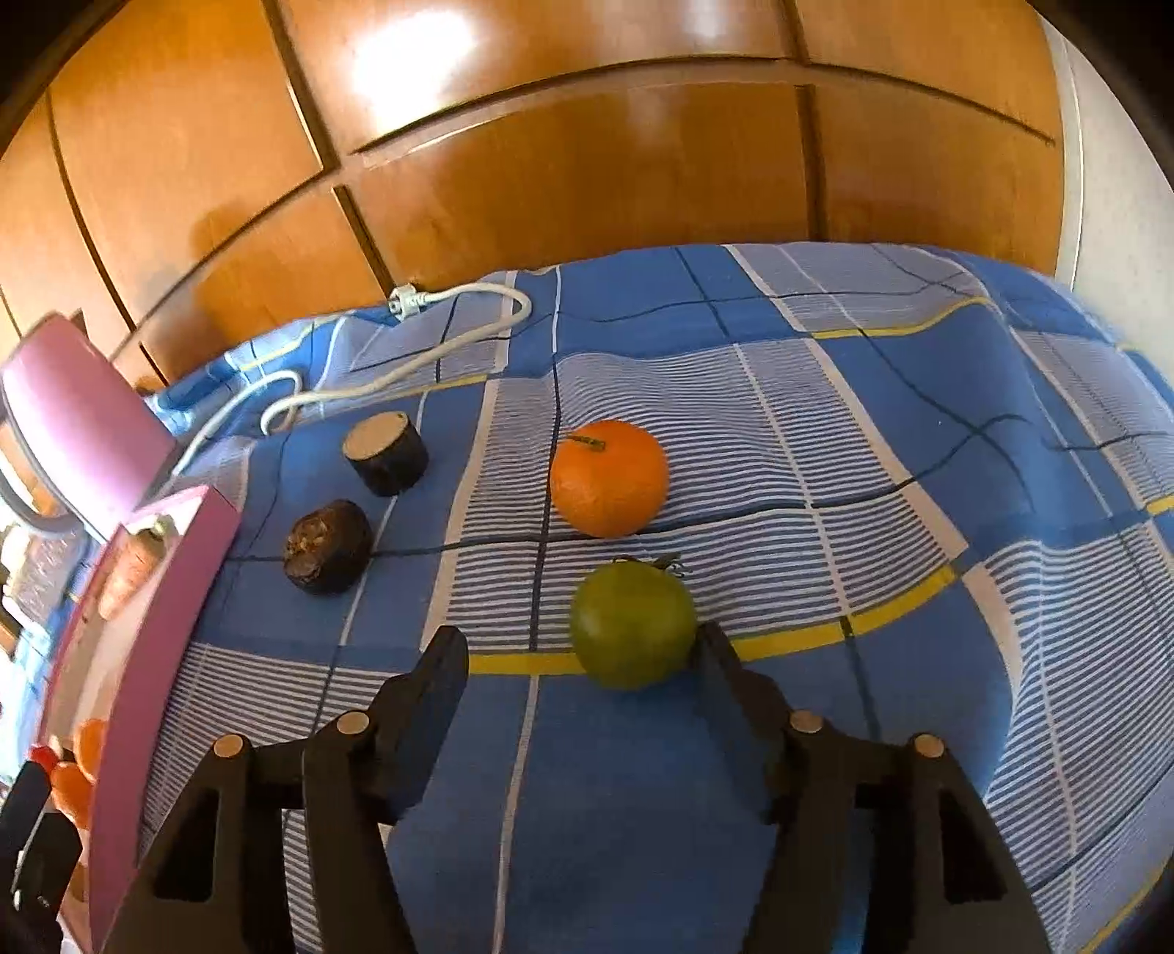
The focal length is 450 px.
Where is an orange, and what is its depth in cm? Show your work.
Position in the image: (609, 472)
Endpoints: (550, 478), (668, 478)
Span in pixels = 668 − 550 = 118 px
Physical span ≈ 3.8 cm
Distance = focal length × physical span ÷ span in pixels = 450 × 3.8 ÷ 118 = 14.5 cm
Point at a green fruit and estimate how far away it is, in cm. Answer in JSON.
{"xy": [633, 621], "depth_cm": 10.4}
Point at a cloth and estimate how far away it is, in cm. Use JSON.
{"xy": [919, 514], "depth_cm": 12.4}
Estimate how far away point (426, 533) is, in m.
0.178
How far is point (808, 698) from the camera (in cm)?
10.2
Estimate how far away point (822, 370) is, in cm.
18.5
